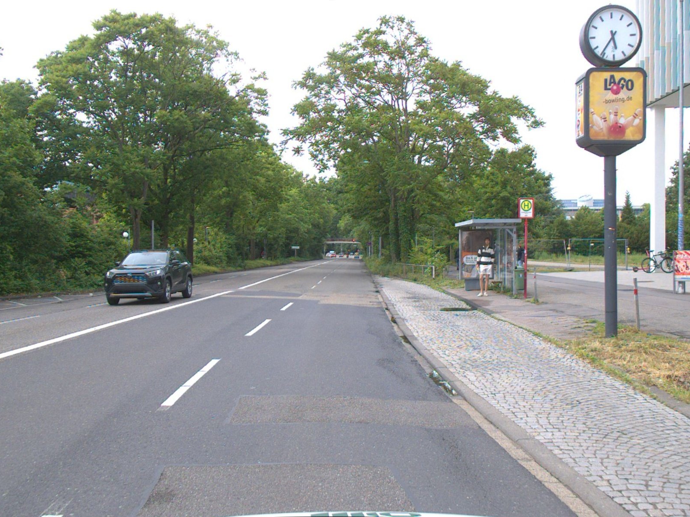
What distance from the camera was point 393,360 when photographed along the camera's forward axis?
10533mm

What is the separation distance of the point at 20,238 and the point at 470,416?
24.5 meters

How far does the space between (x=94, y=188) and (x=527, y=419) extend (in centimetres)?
4026

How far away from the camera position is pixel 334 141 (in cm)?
5317

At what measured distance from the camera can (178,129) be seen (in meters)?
39.8

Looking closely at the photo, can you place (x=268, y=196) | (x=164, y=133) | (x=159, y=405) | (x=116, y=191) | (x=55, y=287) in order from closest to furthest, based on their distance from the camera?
(x=159, y=405) → (x=55, y=287) → (x=116, y=191) → (x=164, y=133) → (x=268, y=196)

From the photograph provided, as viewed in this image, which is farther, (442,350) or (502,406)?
(442,350)

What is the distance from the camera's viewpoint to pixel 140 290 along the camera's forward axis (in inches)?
815

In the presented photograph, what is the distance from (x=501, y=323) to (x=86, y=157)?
37910 millimetres

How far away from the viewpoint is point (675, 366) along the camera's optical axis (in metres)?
8.94

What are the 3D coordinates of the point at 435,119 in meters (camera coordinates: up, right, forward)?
(7.95, 5.44, 41.76)

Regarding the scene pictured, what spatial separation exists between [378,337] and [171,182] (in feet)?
114

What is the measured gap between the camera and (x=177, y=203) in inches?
1851

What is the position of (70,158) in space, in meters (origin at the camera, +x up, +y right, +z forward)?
(5.82, -16.70, 41.92)

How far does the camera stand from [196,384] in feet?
26.8

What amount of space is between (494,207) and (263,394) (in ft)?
193

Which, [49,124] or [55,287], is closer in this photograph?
[55,287]

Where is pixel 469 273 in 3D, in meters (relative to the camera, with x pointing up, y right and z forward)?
(-0.57, 4.83, 27.16)

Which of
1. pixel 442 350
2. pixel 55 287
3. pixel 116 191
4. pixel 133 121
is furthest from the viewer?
pixel 133 121

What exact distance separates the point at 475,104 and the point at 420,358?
37.1m

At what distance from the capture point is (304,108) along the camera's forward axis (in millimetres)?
45638

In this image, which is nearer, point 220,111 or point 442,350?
point 442,350

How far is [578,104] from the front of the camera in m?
11.9
